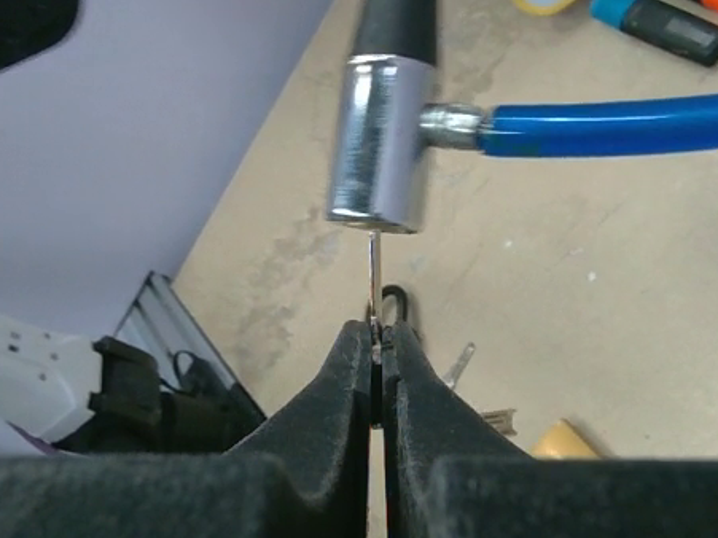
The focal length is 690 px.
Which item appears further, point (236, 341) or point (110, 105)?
point (110, 105)

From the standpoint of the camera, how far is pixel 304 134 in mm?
714

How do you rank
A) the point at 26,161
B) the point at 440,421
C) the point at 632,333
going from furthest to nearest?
the point at 26,161 → the point at 632,333 → the point at 440,421

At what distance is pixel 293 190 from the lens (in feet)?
2.267

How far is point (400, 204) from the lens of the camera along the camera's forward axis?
0.163 metres

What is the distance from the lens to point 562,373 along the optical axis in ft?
1.329

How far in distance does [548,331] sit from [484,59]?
0.245 meters

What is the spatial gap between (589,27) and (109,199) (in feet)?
1.766

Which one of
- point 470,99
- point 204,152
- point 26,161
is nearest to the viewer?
point 470,99

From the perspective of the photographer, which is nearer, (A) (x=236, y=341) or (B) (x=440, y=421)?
(B) (x=440, y=421)

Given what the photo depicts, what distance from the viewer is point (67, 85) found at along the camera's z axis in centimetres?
71.0

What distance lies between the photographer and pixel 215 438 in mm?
584

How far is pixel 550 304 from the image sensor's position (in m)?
0.428

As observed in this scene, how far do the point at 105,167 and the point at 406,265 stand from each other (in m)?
0.400

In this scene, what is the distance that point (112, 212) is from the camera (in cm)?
78.4

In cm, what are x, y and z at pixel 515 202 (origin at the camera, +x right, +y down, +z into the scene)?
(10.9, -4.6, 47.8)

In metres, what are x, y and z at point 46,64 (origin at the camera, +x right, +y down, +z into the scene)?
(-0.309, -0.203, 0.694)

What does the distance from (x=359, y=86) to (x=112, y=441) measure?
428mm

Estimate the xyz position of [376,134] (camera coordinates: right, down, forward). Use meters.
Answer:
(0.004, -0.032, 0.163)

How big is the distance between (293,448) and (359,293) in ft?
1.586

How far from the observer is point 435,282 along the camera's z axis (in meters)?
0.506

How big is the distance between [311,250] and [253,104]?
0.267 m

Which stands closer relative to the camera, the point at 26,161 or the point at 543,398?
the point at 543,398
